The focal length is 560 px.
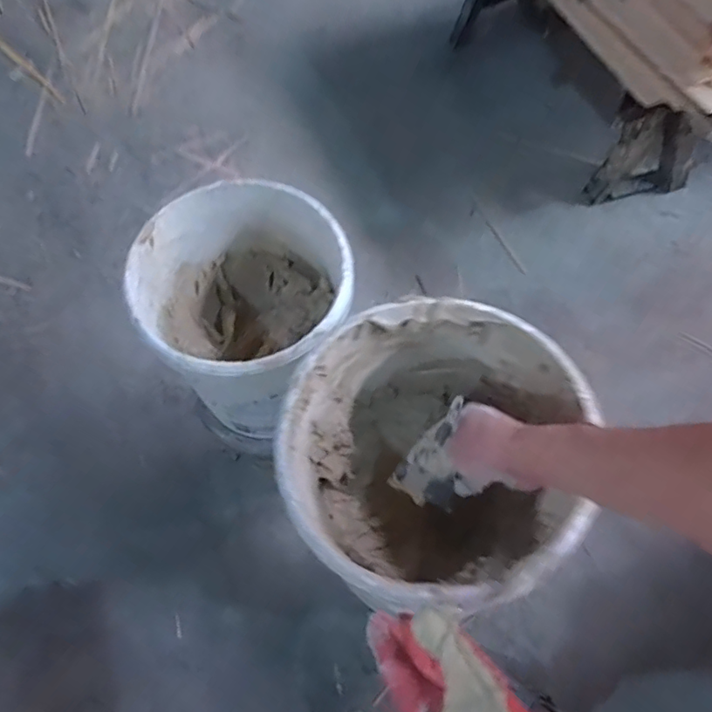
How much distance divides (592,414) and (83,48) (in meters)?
2.14

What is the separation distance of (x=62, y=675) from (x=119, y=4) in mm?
2175

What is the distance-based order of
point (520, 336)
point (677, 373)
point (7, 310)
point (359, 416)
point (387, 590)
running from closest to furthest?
point (387, 590) → point (520, 336) → point (359, 416) → point (677, 373) → point (7, 310)

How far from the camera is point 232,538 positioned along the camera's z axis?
1.28 metres

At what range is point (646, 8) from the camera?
1080 millimetres

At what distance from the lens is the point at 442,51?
201.3 centimetres

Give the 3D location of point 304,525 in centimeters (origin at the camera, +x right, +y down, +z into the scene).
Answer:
(-4.8, 15.8, 52.5)

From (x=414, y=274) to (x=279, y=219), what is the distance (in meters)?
0.72

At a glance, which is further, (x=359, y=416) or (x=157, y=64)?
(x=157, y=64)

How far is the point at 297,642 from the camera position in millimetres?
1164

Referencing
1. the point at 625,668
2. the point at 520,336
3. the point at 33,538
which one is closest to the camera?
the point at 520,336

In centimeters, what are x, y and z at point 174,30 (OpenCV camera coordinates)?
(-66.1, -118.9, 205.8)

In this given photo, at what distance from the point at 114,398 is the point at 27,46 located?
1526 millimetres

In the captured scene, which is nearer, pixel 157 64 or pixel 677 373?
pixel 677 373

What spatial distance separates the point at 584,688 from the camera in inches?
42.75

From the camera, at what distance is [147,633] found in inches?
45.10

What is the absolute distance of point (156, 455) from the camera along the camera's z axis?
4.391 feet

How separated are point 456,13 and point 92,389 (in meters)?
1.68

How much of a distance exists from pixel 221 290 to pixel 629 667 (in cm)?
108.4

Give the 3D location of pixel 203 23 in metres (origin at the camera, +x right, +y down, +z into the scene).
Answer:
(-0.539, -1.178, 1.995)

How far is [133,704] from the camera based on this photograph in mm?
1117

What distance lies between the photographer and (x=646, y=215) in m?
1.60

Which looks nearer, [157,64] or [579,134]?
[579,134]
